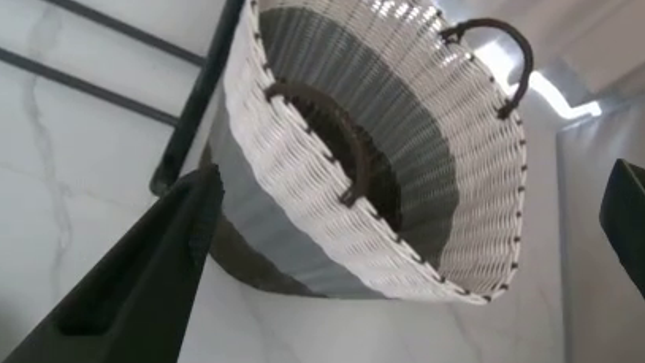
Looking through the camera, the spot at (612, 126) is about 127.1 centimetres away.
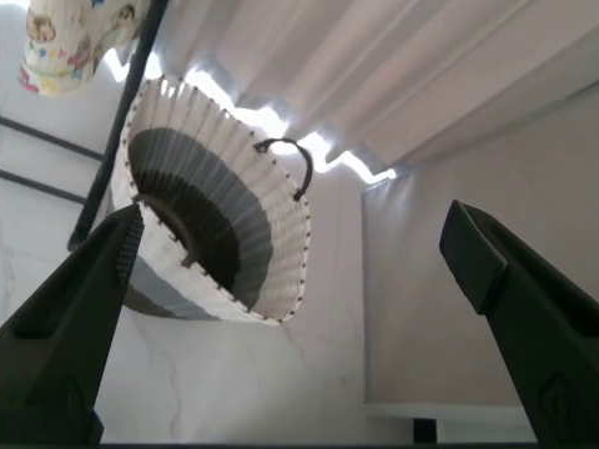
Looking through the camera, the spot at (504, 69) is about 118.0 centimetres away.
